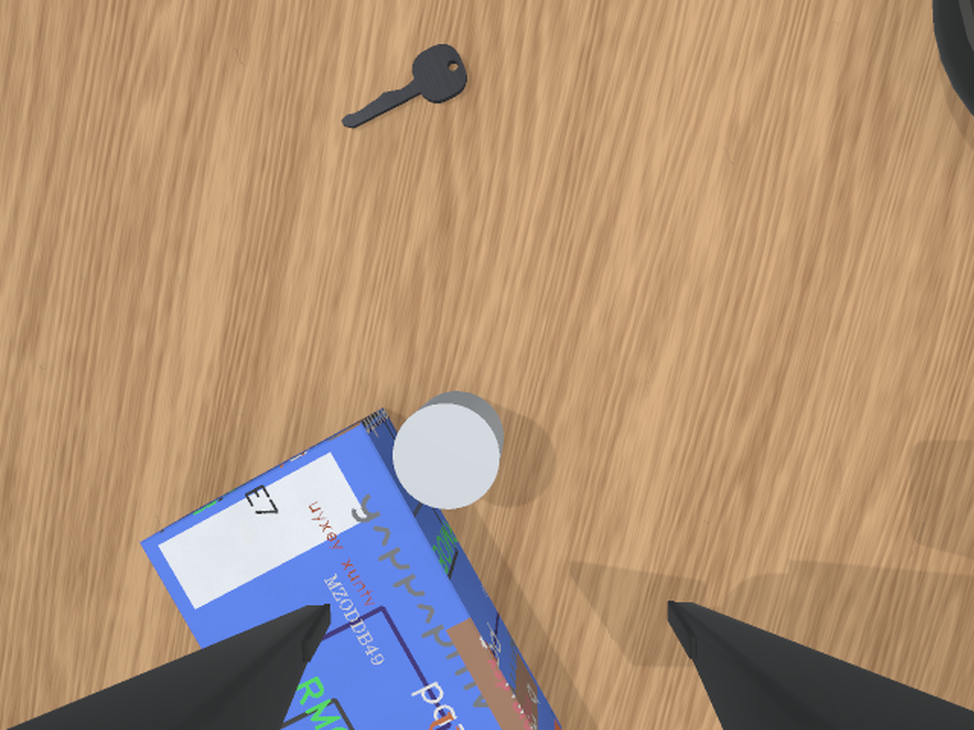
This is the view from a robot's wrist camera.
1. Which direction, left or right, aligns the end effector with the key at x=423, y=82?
Hmm, left.
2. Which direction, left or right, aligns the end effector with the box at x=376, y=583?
Hmm, left.
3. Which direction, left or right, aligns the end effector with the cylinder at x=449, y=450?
Hmm, left.
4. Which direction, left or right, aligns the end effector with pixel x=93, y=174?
Hmm, left.
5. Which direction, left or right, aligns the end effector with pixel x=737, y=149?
Hmm, right.
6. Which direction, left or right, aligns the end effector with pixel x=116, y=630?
Hmm, left.
